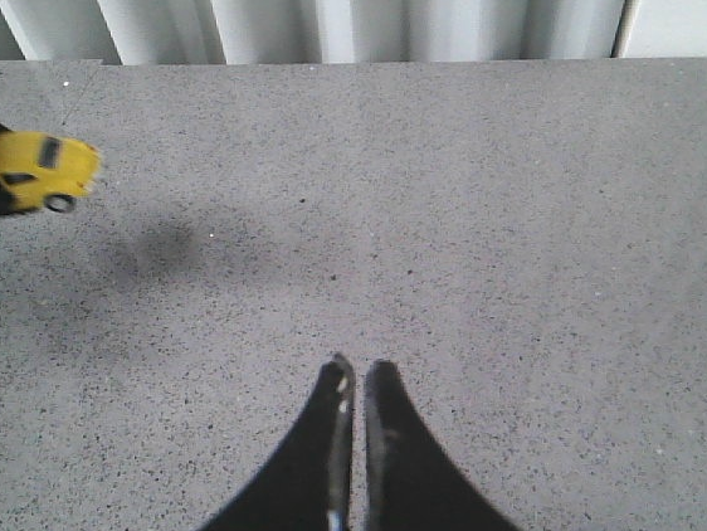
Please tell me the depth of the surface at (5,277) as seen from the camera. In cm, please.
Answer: 50.8 cm
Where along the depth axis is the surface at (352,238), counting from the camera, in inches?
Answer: 19.9 in
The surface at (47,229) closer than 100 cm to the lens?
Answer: yes
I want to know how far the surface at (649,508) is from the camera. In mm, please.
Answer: 358 mm
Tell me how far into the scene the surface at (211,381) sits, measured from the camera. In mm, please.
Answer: 432 mm
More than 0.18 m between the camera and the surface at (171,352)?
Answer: yes
